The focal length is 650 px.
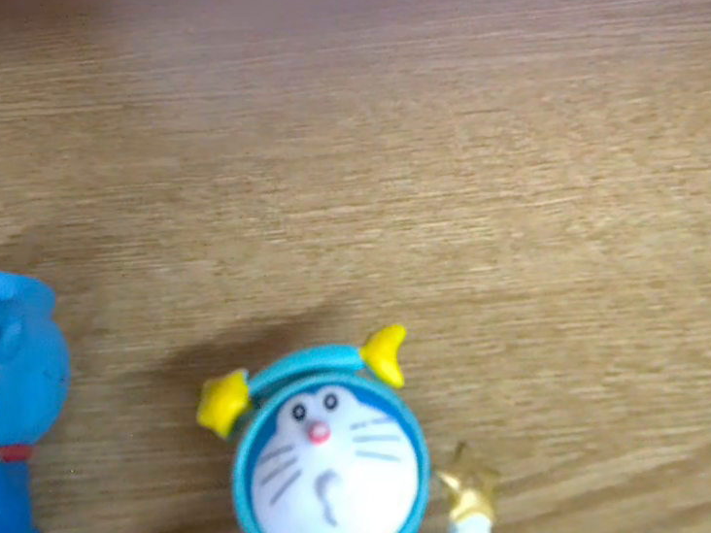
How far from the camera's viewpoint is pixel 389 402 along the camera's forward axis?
0.324 feet

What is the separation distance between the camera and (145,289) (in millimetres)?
145

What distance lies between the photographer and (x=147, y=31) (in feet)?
0.622

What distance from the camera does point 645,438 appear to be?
120 mm

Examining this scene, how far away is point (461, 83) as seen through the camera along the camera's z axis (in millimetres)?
170

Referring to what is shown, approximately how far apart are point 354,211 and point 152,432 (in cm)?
6.1

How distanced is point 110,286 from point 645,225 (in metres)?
0.119

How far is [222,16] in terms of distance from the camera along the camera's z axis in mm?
191

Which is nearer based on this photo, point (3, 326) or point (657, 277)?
point (3, 326)

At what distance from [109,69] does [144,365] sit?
8.8 cm

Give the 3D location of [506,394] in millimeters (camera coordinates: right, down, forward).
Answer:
(29, 23, 126)

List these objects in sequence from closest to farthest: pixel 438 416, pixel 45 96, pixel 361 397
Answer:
pixel 361 397
pixel 438 416
pixel 45 96

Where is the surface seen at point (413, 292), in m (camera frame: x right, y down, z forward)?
(0.012, 0.005, 0.139)

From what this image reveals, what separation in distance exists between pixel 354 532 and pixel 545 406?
52 mm

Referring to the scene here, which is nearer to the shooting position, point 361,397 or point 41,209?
point 361,397

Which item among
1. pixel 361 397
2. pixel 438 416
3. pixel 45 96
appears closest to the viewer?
pixel 361 397

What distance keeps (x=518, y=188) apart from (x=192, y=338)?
7.9 cm

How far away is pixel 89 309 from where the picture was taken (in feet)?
0.470

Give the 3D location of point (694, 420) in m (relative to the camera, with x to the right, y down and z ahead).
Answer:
(0.063, 0.027, 0.121)

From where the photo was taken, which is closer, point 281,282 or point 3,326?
point 3,326

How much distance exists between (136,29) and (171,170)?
0.055 meters

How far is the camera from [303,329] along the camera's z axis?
13.7cm

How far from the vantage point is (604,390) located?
12.5 cm
